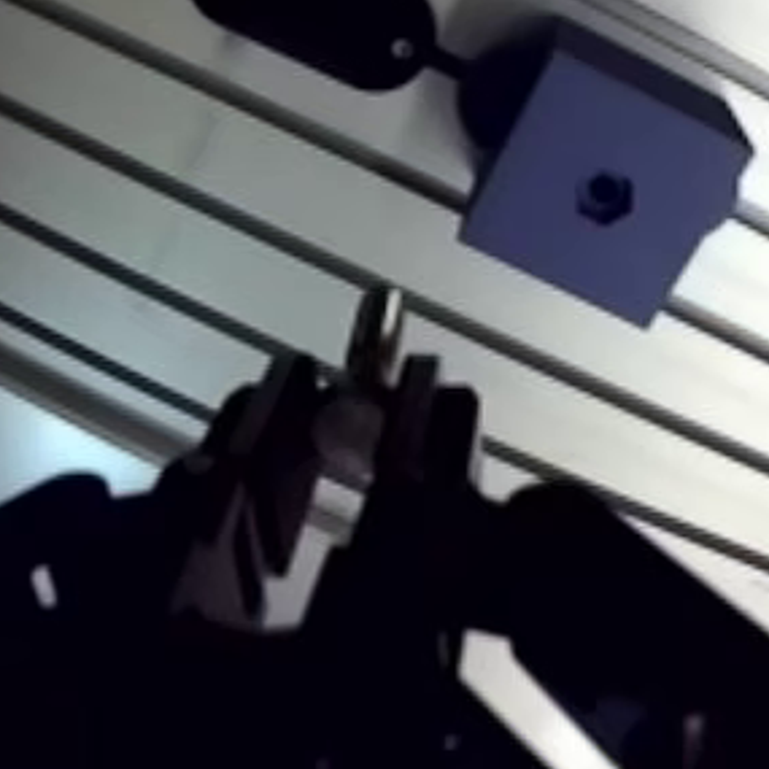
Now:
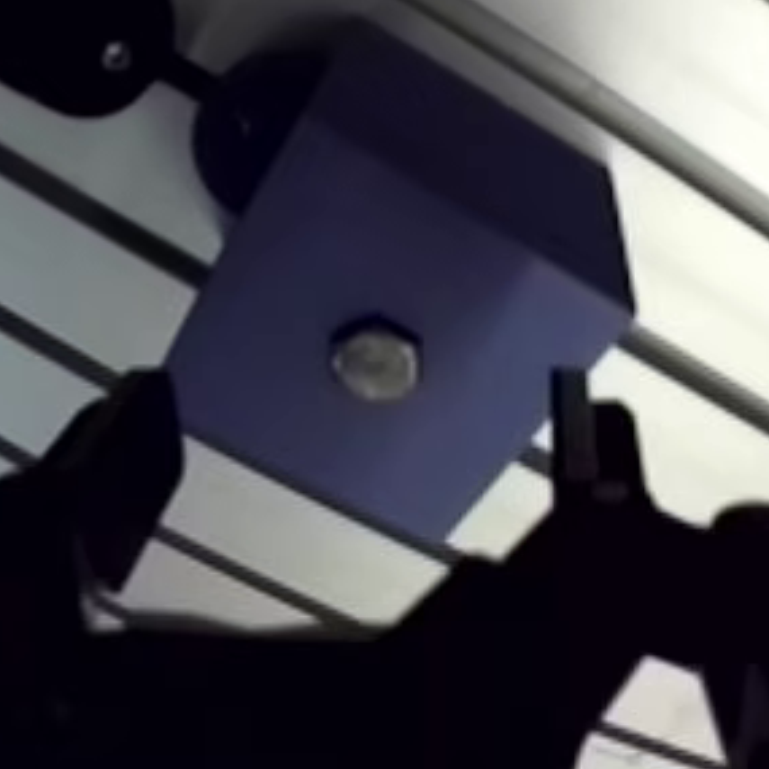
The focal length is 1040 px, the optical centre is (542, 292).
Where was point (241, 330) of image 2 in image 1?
[522, 188]
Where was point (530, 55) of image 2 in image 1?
[668, 32]
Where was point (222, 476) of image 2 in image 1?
[471, 357]
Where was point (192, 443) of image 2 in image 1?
[449, 333]
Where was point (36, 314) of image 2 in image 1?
[333, 244]
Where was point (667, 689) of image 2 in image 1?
out of view
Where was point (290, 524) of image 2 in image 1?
[521, 392]
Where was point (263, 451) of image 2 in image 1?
[534, 273]
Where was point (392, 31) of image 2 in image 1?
[581, 22]
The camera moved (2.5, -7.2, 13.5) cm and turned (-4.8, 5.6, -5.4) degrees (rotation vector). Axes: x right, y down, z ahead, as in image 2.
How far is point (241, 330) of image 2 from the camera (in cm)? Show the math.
In image 1: (522, 188)
Lens distortion: too large to triangulate
Depth ≈ 20.0 cm
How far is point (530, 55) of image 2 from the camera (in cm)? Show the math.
In image 1: (668, 32)
Lens distortion: too large to triangulate
Depth ≈ 25.0 cm
